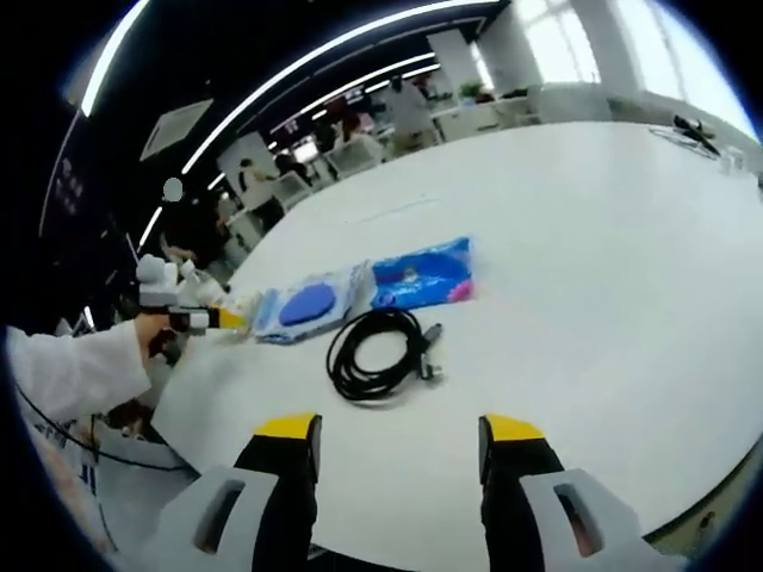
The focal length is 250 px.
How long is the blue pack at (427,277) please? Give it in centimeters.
11.8 centimeters.

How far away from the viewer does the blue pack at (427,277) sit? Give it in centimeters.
30.6 centimeters.

